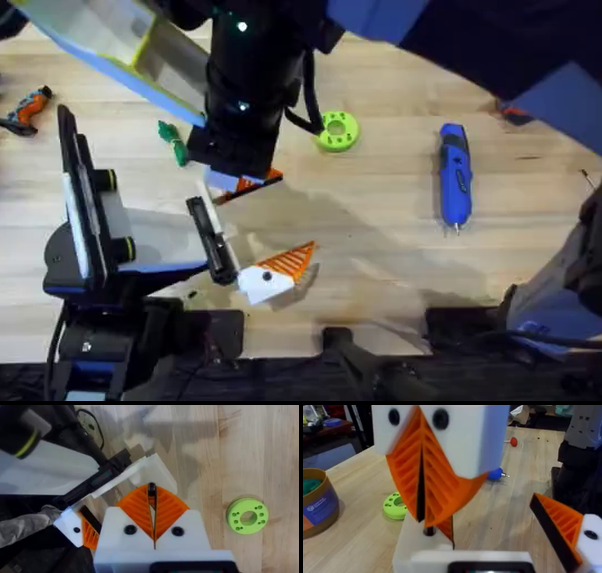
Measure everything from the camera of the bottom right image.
Measured from the camera, the bucket at (x=316, y=502) is 33cm away.
A straight line from the bucket at (x=316, y=502) to the spot at pixel (x=348, y=417) would be 319cm long.
Seen from the camera, the spot at pixel (x=325, y=416) lies at a depth of 137cm.
The spot at pixel (x=468, y=450) is at a depth of 10cm.
